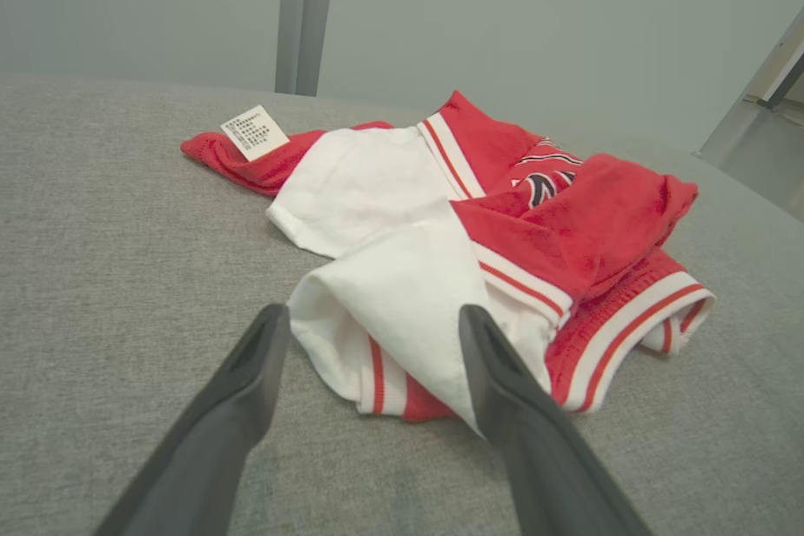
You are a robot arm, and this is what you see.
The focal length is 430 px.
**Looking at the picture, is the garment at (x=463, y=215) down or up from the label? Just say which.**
down

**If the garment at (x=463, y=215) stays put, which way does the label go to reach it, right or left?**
right

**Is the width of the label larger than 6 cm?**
No

